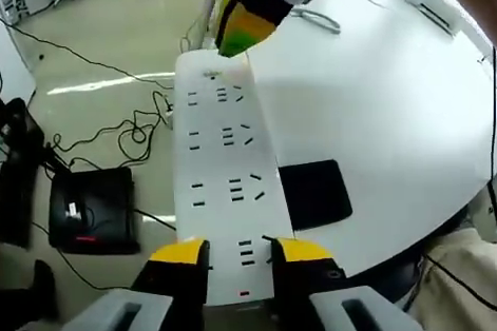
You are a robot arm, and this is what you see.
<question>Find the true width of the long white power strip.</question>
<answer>2.8 inches</answer>
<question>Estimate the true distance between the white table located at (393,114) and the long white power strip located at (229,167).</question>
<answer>8.3 inches</answer>
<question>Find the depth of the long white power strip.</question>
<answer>5.9 inches</answer>
